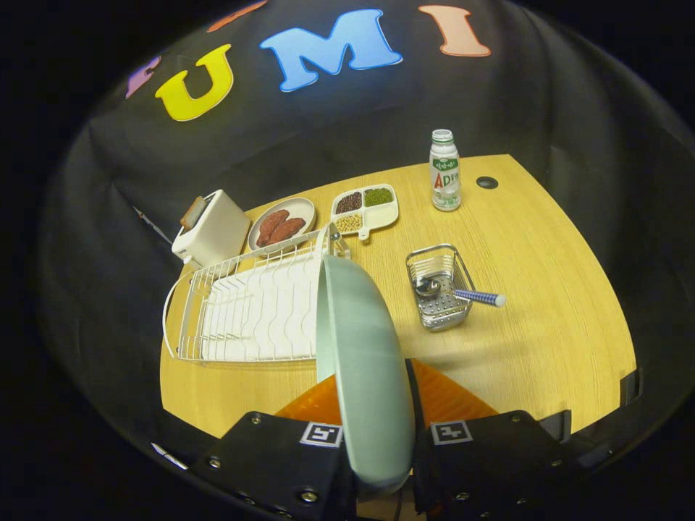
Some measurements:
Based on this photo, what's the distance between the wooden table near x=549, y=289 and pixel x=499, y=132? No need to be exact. approx. 64 centimeters
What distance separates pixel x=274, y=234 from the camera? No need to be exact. approx. 58 centimeters
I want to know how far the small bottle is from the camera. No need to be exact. approx. 37 centimeters
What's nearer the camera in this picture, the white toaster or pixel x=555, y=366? pixel x=555, y=366
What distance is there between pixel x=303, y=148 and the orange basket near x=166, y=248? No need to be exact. I don't see any orange basket in this image.
